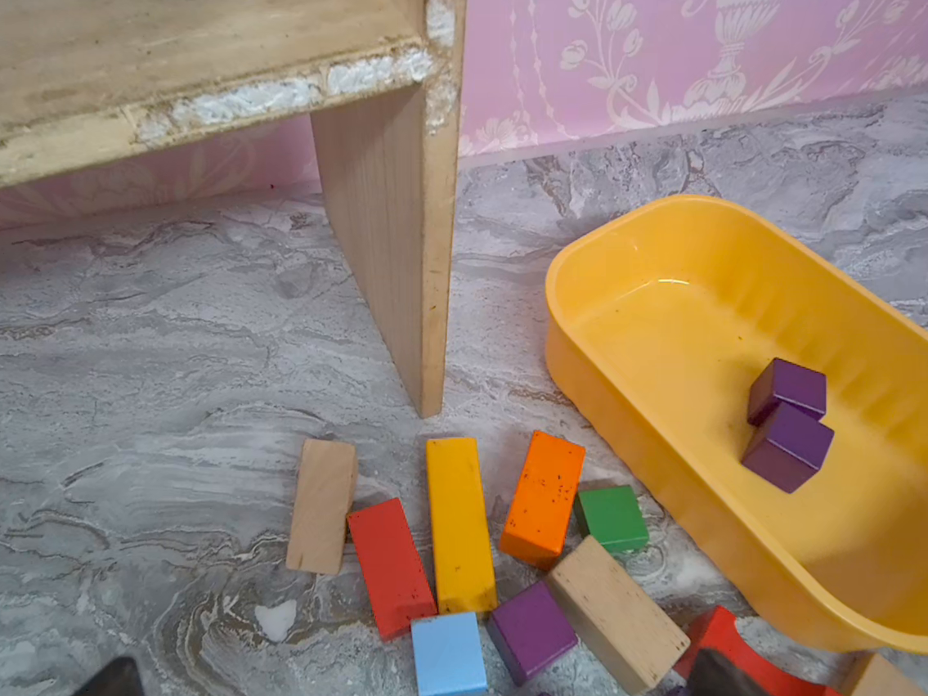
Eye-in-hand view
- Reading the picture as a north-up map, is the green cube at (611, 519) further north than the light-blue cube at (447, 645)? Return JSON.
- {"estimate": "yes"}
- Suppose someone exchanges the positions of the light-blue cube at (447, 645) and the green cube at (611, 519); where would the light-blue cube at (447, 645) sit relative to the green cube at (611, 519) in the photo, right or left? Return JSON.
- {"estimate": "right"}
- If someone behind the camera can't find the light-blue cube at (447, 645), should I say check to the right or left of the green cube at (611, 519)? Return JSON.
- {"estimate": "left"}
